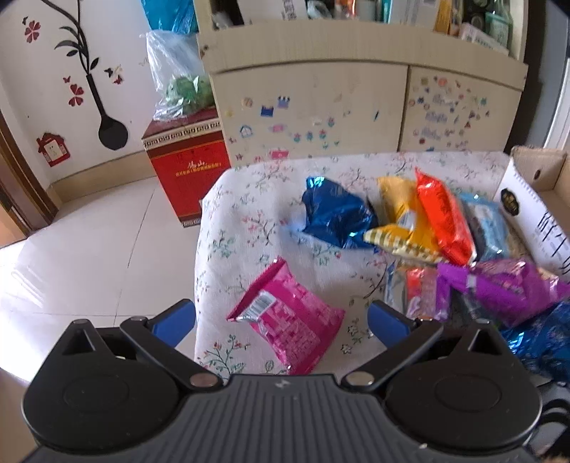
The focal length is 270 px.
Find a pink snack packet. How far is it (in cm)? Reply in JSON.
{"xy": [289, 321], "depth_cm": 18.9}
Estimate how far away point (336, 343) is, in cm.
20.1
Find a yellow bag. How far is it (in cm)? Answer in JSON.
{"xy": [403, 221], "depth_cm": 21.4}
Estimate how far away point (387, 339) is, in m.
0.108
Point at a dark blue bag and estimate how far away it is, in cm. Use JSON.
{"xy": [335, 214], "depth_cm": 23.2}
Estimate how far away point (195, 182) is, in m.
0.610
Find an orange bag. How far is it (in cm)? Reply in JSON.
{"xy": [445, 221], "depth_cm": 18.9}
